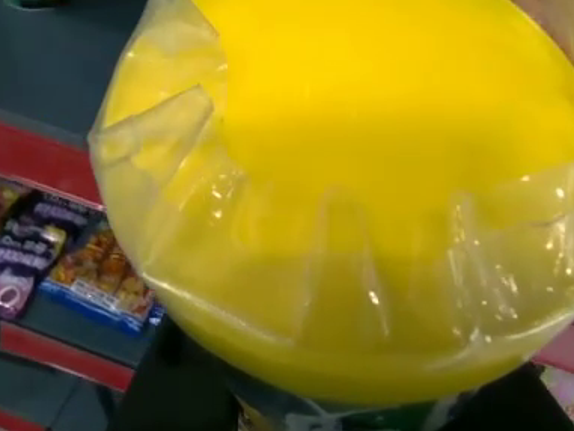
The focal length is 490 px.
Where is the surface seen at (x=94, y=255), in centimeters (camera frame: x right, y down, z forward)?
(-28.5, 6.0, 72.3)

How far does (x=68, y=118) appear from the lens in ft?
1.20

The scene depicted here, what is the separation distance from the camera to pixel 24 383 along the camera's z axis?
3.255ft

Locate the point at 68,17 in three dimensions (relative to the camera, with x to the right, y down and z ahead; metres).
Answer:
(-0.201, -0.181, 0.457)

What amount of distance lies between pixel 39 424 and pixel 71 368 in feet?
1.27

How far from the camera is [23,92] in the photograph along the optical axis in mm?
377

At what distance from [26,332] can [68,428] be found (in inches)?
15.57

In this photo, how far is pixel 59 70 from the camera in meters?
0.40

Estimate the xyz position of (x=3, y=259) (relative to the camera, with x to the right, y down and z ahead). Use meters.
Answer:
(-0.417, 0.066, 0.716)

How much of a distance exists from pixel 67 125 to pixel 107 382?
0.44 m

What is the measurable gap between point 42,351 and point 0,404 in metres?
0.41

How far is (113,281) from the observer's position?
0.70 m

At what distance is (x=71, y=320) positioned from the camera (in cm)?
68.7

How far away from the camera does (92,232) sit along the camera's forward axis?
747 millimetres

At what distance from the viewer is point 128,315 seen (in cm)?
67.8

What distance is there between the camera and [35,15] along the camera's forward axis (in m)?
0.45

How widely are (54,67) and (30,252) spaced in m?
0.42

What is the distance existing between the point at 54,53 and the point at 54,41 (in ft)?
0.06
